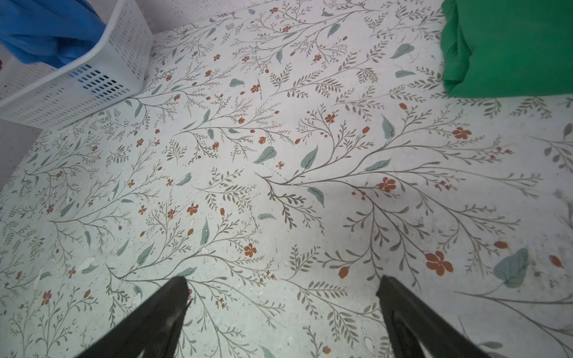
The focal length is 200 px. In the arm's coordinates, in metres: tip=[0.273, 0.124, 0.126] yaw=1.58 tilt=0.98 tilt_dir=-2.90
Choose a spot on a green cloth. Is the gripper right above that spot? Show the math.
Green cloth: pixel (506, 40)
Spot straight below the gripper: (322, 286)
Offset right in the image ≈ 0.194 m
Offset up in the image ≈ 0.187 m
Image right, in the arm's axes = (cos(yaw), sin(yaw)) = (cos(1.58), sin(1.58)) = (-0.009, 1.000)
Image up, in the arm's axes = (-sin(yaw), cos(yaw)) = (-1.000, -0.009)
Move = offset right · image right + offset up · image up = 0.194 · (-0.009, 1.000) + 0.187 · (-1.000, -0.009) = (-0.189, 0.192) m
Target = tip + move = (0.273, 0.124) + (-0.189, 0.192) = (0.084, 0.316) m
Length of the move = √((-0.189)² + 0.192²) = 0.269 m
Lined up (within 0.02 m)? 0.269 ≥ 0.02, so no
